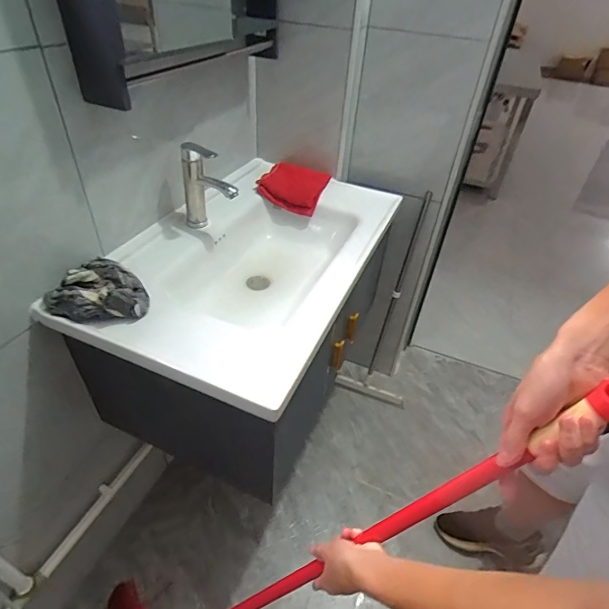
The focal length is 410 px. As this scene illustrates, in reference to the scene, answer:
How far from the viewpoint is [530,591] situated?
323 mm

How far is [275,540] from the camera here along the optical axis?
3.891ft

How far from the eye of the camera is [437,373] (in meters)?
1.677

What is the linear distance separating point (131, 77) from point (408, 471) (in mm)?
1324

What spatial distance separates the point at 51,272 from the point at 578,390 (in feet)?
2.617

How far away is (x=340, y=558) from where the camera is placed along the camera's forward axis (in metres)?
0.502

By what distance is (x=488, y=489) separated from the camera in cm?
127.4

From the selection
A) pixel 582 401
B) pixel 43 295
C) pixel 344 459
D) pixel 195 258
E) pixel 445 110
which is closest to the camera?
pixel 582 401

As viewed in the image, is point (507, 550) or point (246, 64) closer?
point (246, 64)

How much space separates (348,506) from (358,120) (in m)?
1.157

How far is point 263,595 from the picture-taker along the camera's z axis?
0.653m

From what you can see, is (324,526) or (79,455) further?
(324,526)

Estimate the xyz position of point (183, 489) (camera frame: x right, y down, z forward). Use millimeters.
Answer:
(-391, 598, 1321)

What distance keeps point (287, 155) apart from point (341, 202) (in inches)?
10.36

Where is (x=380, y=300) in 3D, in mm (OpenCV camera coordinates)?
(249, -13, 1336)

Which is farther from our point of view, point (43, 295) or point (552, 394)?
point (43, 295)

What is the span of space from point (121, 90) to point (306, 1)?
52.8cm

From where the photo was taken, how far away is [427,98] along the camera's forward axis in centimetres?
104.9

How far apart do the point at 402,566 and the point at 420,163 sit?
1006 millimetres

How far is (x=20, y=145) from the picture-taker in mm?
615

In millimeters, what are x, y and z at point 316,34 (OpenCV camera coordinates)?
(29, -642, 968)

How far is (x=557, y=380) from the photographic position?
0.384 m

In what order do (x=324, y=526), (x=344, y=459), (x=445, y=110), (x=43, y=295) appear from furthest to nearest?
(x=344, y=459)
(x=324, y=526)
(x=445, y=110)
(x=43, y=295)
